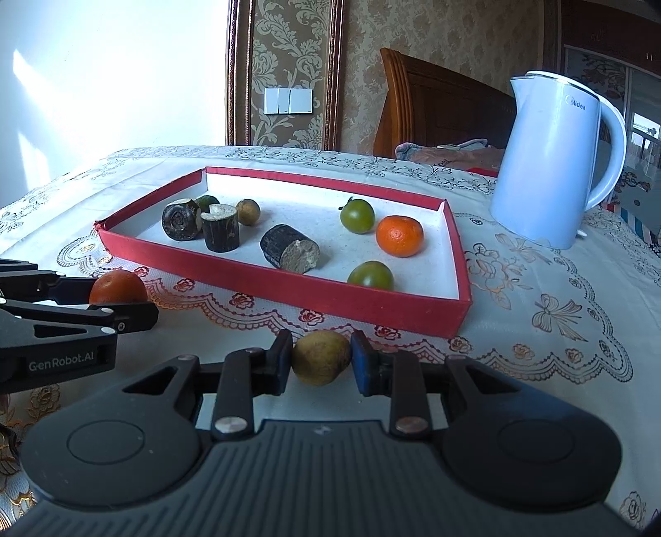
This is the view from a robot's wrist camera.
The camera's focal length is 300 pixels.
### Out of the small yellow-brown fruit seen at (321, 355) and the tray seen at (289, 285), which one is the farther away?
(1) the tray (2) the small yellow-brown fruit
(1)

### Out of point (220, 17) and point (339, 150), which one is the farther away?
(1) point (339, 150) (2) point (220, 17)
(1)

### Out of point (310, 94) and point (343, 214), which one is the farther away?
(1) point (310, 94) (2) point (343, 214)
(1)

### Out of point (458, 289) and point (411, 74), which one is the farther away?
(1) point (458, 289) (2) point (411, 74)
(2)

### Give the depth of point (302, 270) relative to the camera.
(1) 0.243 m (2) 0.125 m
(1)

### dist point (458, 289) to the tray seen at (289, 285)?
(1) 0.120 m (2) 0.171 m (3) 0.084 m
(1)

